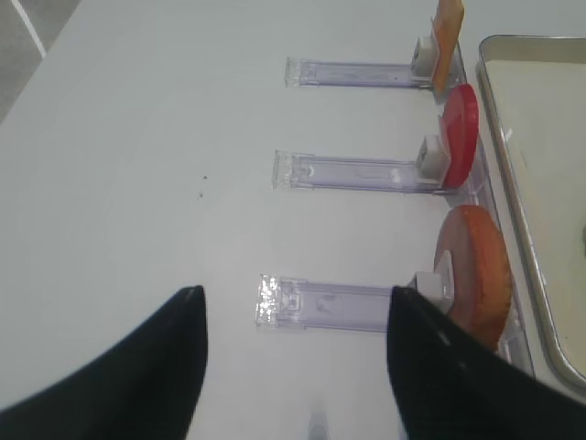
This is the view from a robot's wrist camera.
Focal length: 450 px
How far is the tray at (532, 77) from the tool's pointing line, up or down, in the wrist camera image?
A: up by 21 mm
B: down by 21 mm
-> A
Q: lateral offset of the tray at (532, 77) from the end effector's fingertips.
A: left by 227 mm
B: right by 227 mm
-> B
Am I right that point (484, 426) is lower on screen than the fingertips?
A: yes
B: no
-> A
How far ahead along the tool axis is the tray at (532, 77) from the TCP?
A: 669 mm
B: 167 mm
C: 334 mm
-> C
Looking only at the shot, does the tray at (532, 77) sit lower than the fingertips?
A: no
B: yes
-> A
